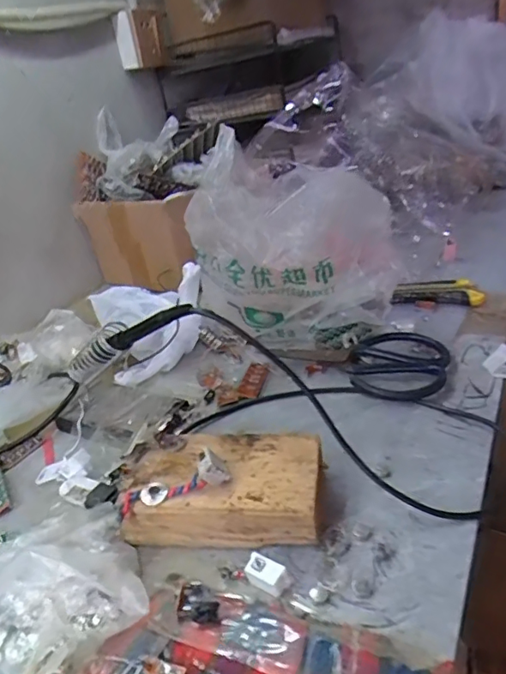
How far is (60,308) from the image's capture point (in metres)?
0.808

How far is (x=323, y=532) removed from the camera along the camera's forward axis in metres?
0.390

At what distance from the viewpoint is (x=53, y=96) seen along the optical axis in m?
0.735

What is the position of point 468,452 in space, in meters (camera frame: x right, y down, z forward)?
(0.177, 0.095, 0.437)

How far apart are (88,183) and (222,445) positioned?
0.542 m

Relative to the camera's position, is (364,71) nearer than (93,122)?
No

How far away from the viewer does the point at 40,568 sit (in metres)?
0.325

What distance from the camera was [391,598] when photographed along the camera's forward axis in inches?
13.10

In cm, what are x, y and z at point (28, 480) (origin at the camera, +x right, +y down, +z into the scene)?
(-20.0, 12.8, 47.5)

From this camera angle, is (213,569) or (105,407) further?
(105,407)

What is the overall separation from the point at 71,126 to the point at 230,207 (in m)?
0.365

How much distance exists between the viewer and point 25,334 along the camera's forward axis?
75.2 cm

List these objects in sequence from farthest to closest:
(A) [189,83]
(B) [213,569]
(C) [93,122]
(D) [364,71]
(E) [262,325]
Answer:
(D) [364,71] → (A) [189,83] → (C) [93,122] → (E) [262,325] → (B) [213,569]

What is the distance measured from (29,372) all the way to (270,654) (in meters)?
0.441

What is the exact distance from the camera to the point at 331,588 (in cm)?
34.1

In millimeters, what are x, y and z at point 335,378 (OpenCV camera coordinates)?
(84, 42, 544)

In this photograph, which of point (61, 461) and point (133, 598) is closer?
point (133, 598)

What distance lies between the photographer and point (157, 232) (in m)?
0.753

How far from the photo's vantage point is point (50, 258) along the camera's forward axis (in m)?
0.801

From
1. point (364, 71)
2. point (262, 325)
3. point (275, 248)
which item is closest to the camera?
point (275, 248)

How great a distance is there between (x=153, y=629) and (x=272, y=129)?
1.965 feet

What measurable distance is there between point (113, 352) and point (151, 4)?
640 mm

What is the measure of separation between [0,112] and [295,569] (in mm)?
662
